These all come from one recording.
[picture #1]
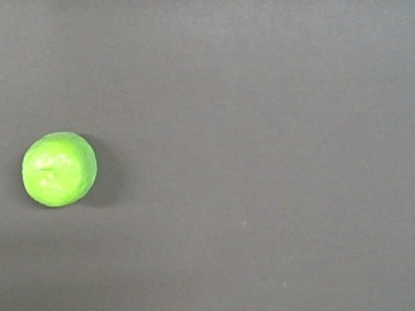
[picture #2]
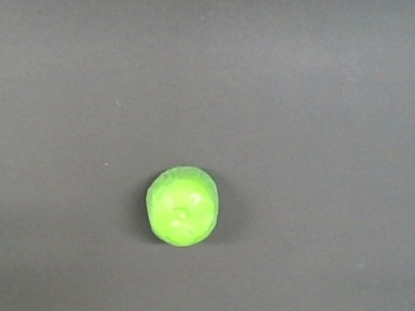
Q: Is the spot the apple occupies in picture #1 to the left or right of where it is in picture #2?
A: Left
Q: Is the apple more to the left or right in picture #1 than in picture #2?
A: Left
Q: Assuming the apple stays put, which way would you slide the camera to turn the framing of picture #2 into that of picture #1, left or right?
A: Right
